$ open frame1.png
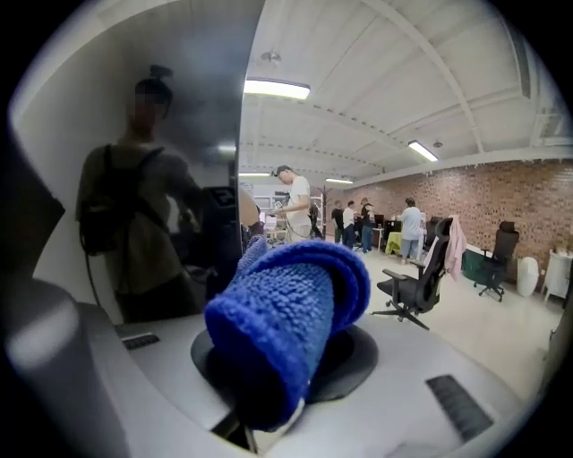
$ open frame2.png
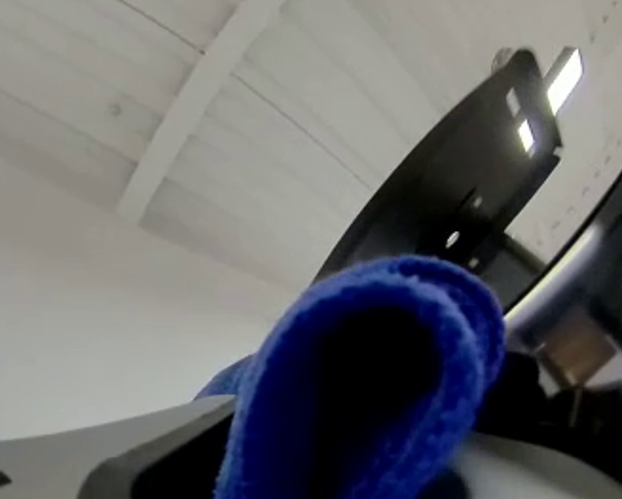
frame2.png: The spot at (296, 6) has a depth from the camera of 3.0 feet.
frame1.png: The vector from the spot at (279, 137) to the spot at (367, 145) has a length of 6.7 feet.
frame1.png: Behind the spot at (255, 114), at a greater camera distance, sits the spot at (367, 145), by 2.4 feet.
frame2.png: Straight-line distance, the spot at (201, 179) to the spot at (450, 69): 4.5 feet.
